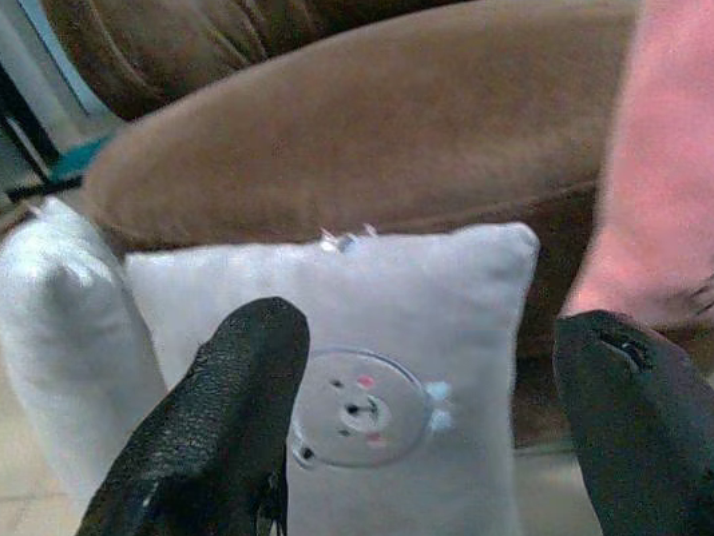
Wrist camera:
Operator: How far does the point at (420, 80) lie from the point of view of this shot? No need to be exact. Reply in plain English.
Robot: I'd estimate 430 mm.
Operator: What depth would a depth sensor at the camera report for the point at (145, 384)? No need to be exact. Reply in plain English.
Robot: 515 mm or so.
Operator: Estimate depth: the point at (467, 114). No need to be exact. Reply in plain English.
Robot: I'd estimate 386 mm.
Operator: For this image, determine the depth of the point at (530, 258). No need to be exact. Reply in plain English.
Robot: It's 289 mm away.
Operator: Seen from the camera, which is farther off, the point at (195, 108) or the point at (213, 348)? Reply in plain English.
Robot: The point at (195, 108) is deeper.
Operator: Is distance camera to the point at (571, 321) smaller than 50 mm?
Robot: No.
